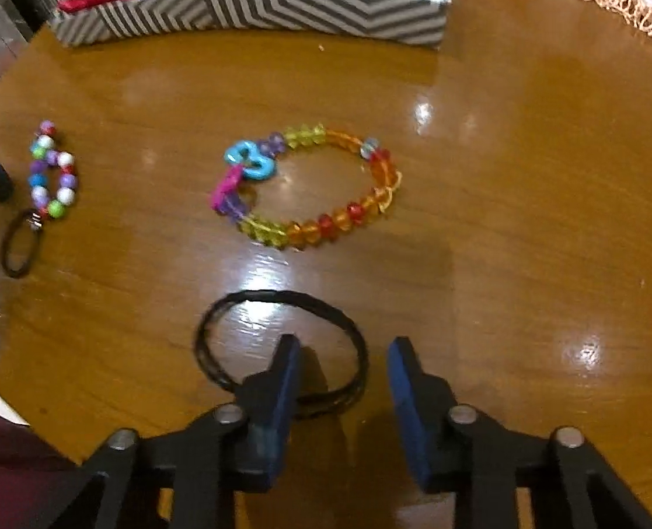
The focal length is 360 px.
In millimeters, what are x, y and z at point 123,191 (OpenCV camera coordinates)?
(-107, -38, 164)

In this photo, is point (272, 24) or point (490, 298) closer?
point (490, 298)

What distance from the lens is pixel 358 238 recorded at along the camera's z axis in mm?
146

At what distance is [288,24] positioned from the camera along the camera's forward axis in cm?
18.6

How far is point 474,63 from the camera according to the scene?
0.577ft

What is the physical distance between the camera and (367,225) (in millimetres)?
148

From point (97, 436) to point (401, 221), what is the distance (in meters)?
0.17

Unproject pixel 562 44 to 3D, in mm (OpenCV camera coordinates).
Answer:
(174, -162, 183)

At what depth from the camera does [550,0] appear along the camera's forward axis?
8.04 inches

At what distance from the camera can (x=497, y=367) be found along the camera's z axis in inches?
4.95

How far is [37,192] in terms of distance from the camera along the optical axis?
161 millimetres

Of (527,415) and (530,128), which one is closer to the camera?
(527,415)

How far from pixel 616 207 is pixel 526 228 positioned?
0.213 feet

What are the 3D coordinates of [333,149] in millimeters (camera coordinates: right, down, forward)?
(3, -53, 160)

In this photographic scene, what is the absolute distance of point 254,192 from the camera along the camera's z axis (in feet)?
0.51

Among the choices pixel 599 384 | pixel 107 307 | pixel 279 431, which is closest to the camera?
pixel 279 431

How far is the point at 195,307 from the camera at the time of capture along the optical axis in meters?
0.14

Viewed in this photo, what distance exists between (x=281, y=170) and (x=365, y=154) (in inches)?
1.53

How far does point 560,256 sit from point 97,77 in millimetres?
318

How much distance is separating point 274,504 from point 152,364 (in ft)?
0.25

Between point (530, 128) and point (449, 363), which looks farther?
point (530, 128)

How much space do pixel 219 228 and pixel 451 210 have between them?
102mm

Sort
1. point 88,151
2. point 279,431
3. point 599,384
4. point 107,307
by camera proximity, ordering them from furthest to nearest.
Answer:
point 88,151 > point 107,307 > point 599,384 > point 279,431
